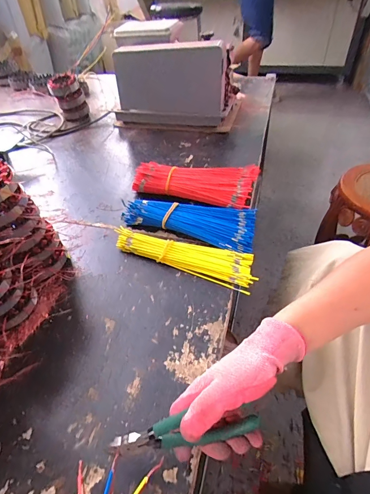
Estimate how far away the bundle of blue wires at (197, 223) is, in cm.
59.8
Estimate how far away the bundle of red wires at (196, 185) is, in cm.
67.4
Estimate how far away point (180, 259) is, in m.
0.534
